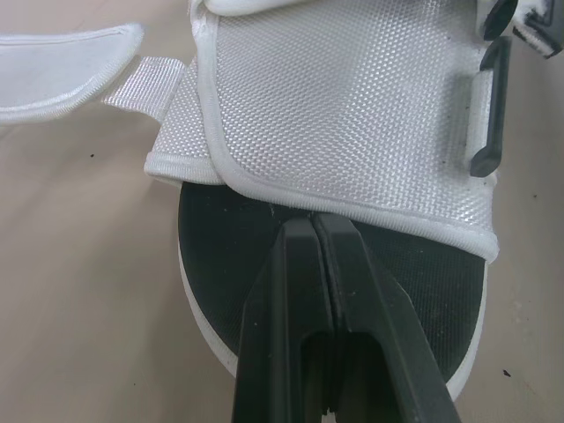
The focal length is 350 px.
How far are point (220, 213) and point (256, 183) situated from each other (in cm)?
1.6

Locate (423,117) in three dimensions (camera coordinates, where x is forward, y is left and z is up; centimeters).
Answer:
(9.7, -4.0, 2.7)

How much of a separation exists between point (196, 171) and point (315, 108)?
0.040 m

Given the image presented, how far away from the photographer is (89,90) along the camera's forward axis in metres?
0.131

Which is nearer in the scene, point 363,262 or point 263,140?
point 363,262

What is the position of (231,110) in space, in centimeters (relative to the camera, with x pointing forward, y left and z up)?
(10.7, 1.6, 3.2)

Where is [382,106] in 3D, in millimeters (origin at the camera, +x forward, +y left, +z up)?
(97, -28, 30)

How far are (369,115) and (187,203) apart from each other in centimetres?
6.1

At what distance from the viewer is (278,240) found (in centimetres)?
7.6

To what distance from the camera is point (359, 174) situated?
9.1cm

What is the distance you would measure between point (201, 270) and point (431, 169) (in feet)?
0.224

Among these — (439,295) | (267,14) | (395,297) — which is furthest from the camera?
(267,14)

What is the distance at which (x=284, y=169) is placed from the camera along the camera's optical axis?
9.5 centimetres

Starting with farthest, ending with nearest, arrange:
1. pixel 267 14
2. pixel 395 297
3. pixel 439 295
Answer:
pixel 267 14 → pixel 439 295 → pixel 395 297

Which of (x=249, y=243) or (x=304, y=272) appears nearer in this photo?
(x=304, y=272)

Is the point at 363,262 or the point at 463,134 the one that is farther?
the point at 463,134

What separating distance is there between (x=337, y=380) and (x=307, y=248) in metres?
0.025

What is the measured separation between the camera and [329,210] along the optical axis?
8.9cm

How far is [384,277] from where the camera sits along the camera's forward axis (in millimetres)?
65

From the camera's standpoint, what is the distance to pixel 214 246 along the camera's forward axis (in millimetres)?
99

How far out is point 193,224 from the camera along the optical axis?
4.07 inches

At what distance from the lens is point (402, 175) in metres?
0.091

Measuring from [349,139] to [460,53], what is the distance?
45 mm
